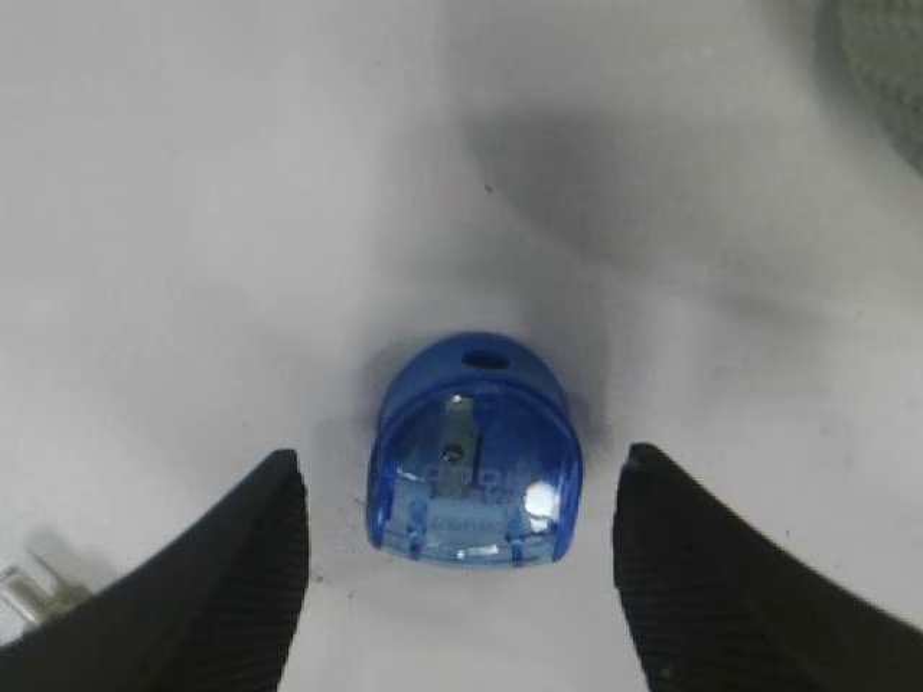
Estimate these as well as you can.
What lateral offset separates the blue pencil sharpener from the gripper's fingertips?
0.3 cm right
